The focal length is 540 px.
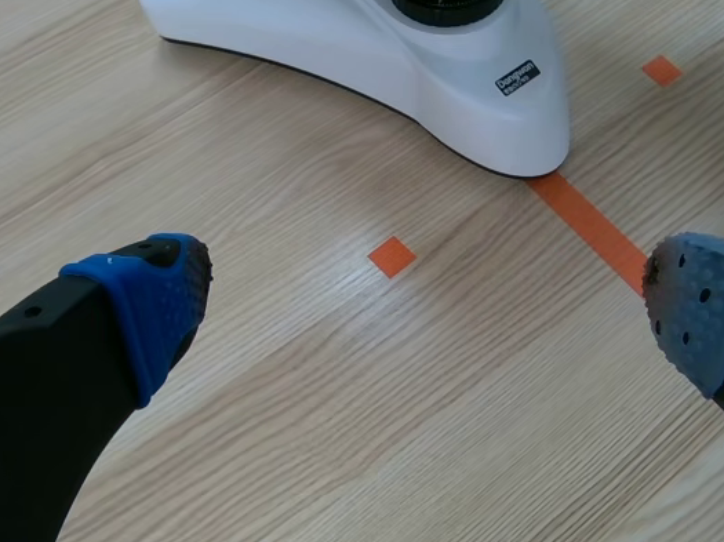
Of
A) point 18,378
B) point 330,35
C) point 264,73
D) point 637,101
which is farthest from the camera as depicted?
point 264,73

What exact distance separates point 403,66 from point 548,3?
15.4cm

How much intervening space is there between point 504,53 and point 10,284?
307 millimetres

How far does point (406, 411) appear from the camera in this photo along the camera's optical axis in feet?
0.89

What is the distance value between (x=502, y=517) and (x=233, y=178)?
0.786ft

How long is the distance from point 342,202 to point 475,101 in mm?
96

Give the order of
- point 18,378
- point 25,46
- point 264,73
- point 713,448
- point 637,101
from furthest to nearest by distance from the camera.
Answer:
point 25,46 → point 264,73 → point 637,101 → point 713,448 → point 18,378

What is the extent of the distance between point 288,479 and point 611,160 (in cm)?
25.2

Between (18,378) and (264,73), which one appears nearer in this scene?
(18,378)

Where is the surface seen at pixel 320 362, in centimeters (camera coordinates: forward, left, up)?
(28.6, 2.1, -4.7)

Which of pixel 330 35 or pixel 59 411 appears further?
pixel 330 35

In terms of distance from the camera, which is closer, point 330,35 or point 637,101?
point 330,35

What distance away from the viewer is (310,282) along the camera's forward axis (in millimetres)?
303

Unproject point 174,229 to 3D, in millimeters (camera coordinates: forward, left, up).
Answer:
(326, 111, 25)

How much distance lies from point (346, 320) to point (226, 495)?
4.09 inches

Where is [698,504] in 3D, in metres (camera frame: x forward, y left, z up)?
(0.241, -0.154, -0.107)

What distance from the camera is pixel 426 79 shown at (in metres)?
0.28

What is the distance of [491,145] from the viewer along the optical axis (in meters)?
0.29

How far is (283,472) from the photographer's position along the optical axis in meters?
0.27

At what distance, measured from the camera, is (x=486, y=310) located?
0.29 meters

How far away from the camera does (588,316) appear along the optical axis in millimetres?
280

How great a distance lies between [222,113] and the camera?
35.6 cm

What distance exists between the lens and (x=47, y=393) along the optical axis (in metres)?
0.07
